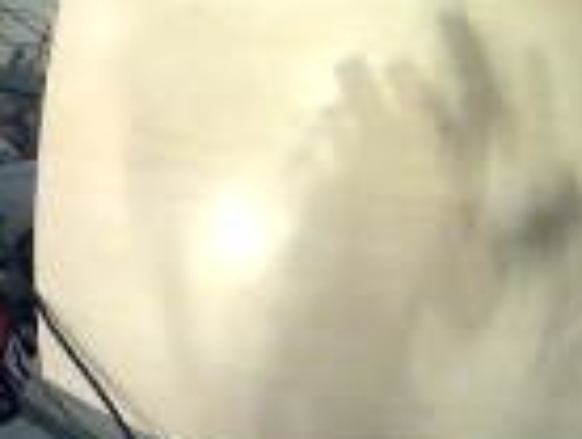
<question>How far away does the spot at pixel (x=166, y=390) sit from the point where this was shot?</question>
<answer>19.9 centimeters</answer>
<question>How far is the spot at pixel (x=78, y=48) from where the picture was taken?</question>
<answer>18.1 centimeters</answer>
<question>What is the depth value of the spot at pixel (x=200, y=90)?</question>
<answer>17.0 centimeters</answer>
<question>Check whether the spot at pixel (x=115, y=432) lies at a greater depth than the spot at pixel (x=326, y=10). Return a boolean.</question>
<answer>true</answer>
